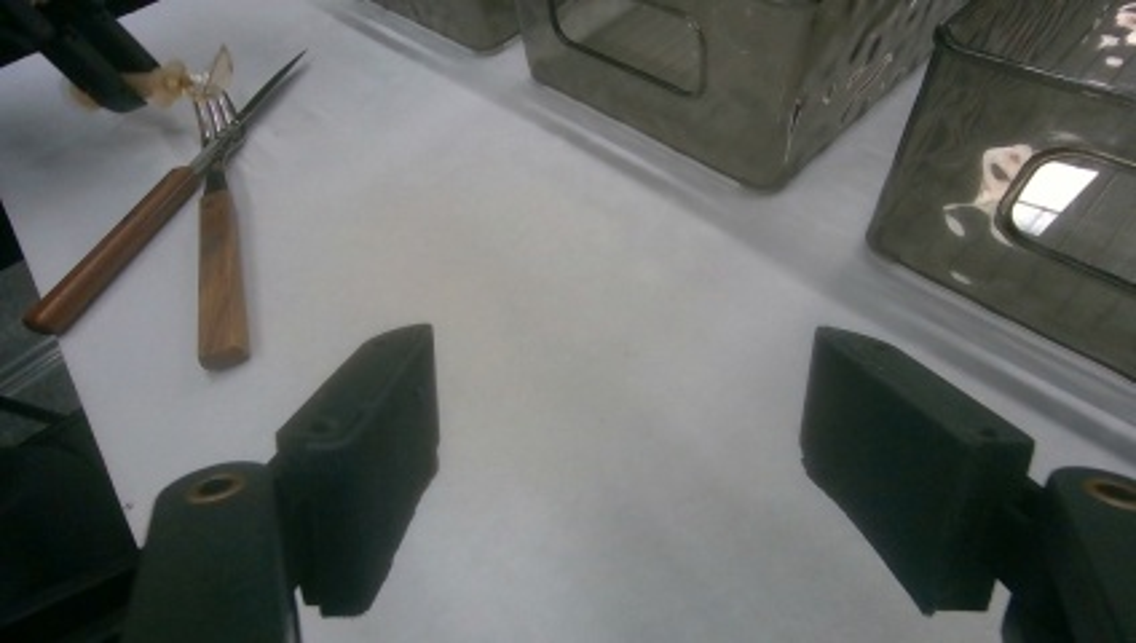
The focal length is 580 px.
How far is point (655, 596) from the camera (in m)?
0.153
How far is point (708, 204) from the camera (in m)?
0.231
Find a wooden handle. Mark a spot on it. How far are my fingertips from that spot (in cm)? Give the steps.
Where the fingertips would meet: pixel (613, 355), depth ~ 11.2 cm
Wooden handle: pixel (76, 290), depth ~ 24.7 cm
Forward = object depth - fingertip depth = 24.7 - 11.2 = 13.5 cm
Right of the fingertips ~ -21.9 cm
Down from the fingertips ~ -2.0 cm
Total distance = sqrt(forward**2 + right**2 + down**2) = sqrt(13.5**2 + (-21.9)**2 + (-2.0)**2) = 25.8 cm
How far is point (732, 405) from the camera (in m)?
0.181
